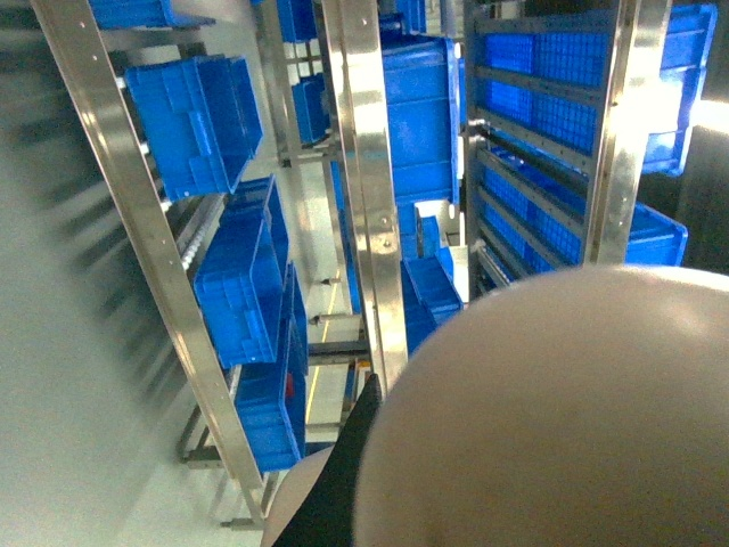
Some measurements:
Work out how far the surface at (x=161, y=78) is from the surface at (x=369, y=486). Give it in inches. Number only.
47.9

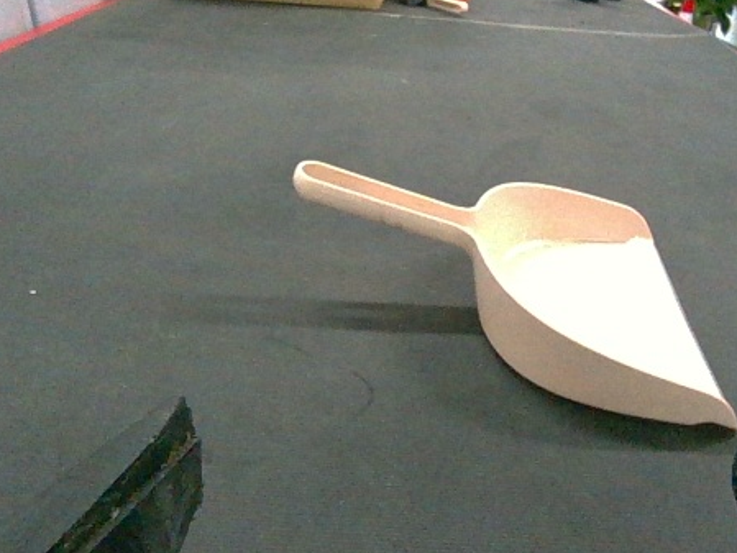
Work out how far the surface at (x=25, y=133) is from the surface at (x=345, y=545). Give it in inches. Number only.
28.4

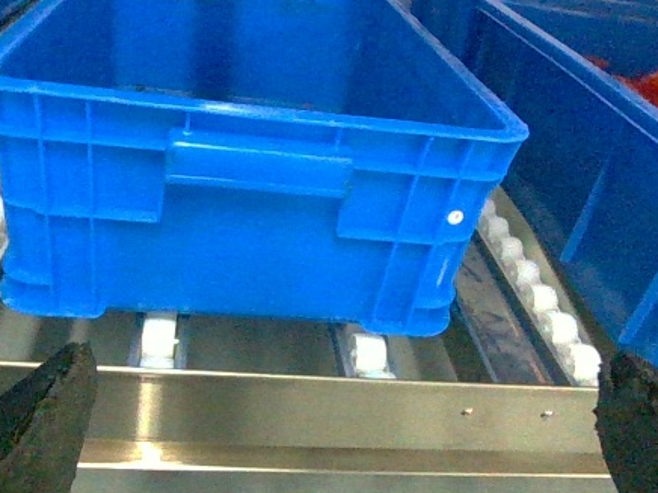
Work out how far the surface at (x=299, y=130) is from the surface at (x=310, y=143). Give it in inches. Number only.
0.4

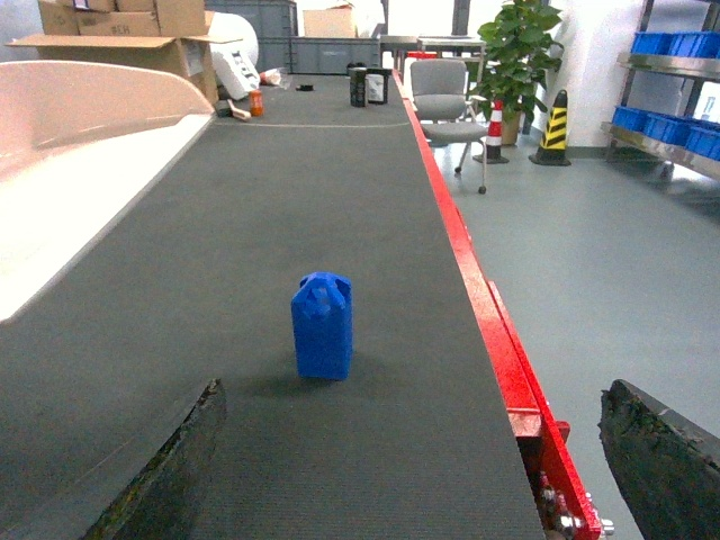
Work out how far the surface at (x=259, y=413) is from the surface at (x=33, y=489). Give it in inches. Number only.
6.4

